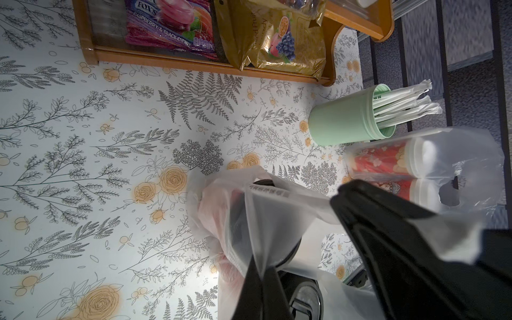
<question>Tell me whether the jaws would still fall short of the green straw cup once pushed 20 inches along their axis. Reply YES or NO.</question>
<answer>NO</answer>
<question>Is the green straw cup on the left or right of the gripper as seen in the photo?</question>
<answer>Right</answer>
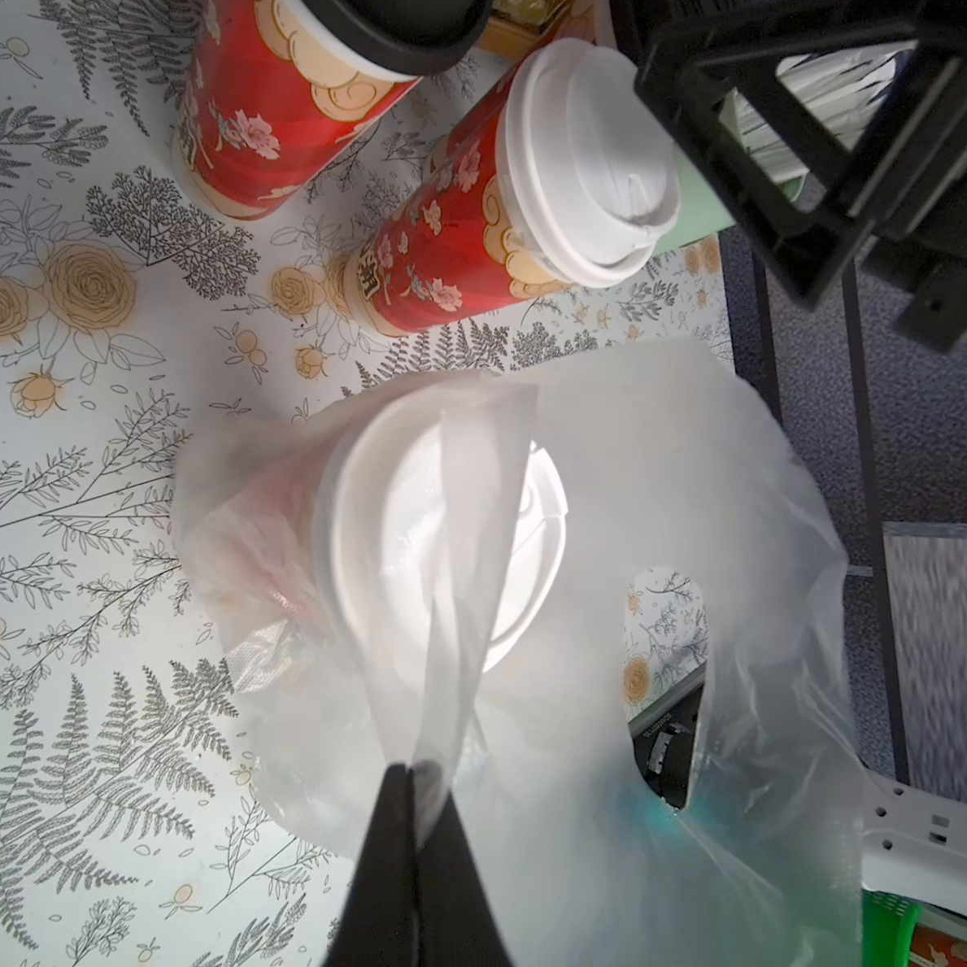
<question>Tell me whether the jaws would still fall short of the green basket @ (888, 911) once pushed 9 inches along their axis. Reply YES or NO.</question>
<answer>NO</answer>
<question>Is the green basket on the left or right of the gripper as seen in the photo?</question>
<answer>Right</answer>
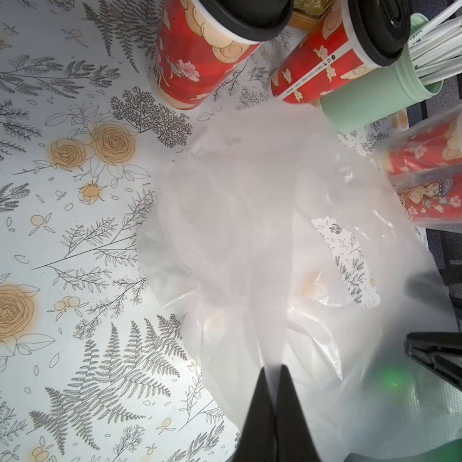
<question>Tell me whether the jaws would still fall short of the glossy round black lid @ (380, 18) once pushed 20 inches along their axis. Reply YES or NO.</question>
<answer>NO</answer>
<question>Is the glossy round black lid @ (380, 18) on the left or right of the gripper as seen in the photo?</question>
<answer>Right</answer>
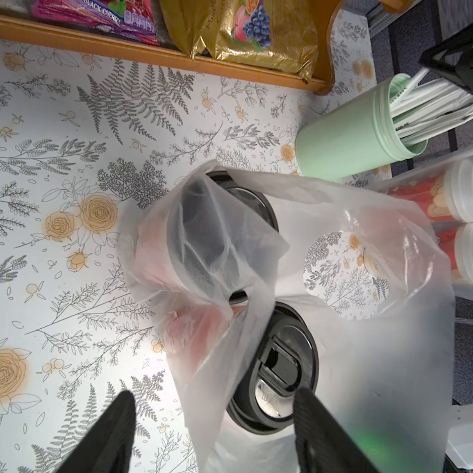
<question>Tell me whether the jaws would still fall short of the green straw cup once pushed 6.5 inches along their axis. Reply YES or NO.</question>
<answer>YES</answer>
<question>Is the glossy round black lid @ (285, 366) on the left or right of the gripper as seen in the photo?</question>
<answer>Right</answer>
